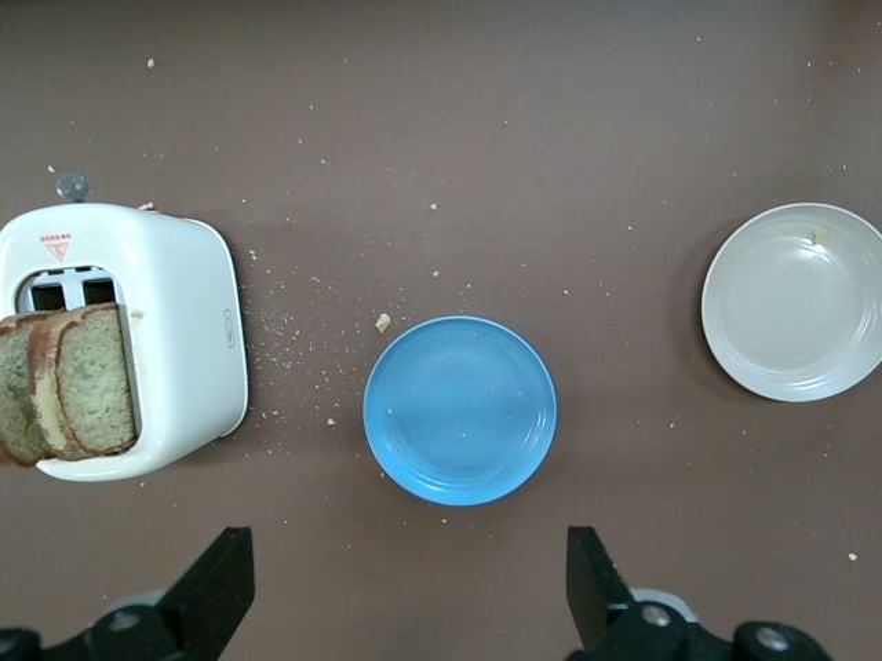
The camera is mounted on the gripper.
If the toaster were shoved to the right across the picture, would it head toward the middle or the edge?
the middle
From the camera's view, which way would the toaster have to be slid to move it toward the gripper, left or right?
right
